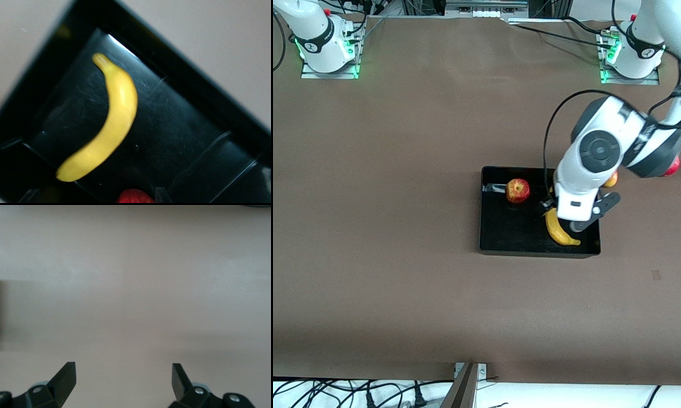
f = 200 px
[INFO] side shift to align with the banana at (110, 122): 0.8 cm to the right
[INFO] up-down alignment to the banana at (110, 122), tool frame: 5.0 cm up
